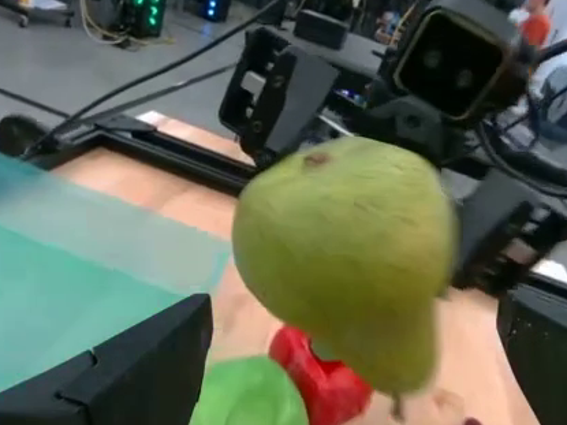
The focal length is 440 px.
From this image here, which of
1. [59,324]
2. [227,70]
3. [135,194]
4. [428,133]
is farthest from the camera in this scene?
[227,70]

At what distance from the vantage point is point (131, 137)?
0.621 m

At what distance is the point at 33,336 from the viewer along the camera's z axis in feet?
1.088

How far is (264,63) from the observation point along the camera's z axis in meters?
0.238

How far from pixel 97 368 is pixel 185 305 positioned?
0.099ft

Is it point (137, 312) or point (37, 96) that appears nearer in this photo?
point (137, 312)

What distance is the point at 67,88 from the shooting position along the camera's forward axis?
304.1cm

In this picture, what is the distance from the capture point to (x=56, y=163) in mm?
531

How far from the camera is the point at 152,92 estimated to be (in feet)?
11.177

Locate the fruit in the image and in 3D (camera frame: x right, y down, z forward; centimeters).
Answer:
(349, 260), at (1.9, 1.4, 12.4)

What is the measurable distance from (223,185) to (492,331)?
37.9 cm

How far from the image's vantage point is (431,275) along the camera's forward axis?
12.6 cm

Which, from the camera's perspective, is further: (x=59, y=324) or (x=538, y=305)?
(x=59, y=324)

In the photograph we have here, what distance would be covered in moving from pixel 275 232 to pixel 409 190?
0.041 m

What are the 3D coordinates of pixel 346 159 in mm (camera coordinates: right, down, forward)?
(19, -16, 134)

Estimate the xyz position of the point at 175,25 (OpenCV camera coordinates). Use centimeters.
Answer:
(-125.0, -218.6, 535.4)

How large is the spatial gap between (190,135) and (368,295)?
625mm

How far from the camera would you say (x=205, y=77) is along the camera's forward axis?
3718mm
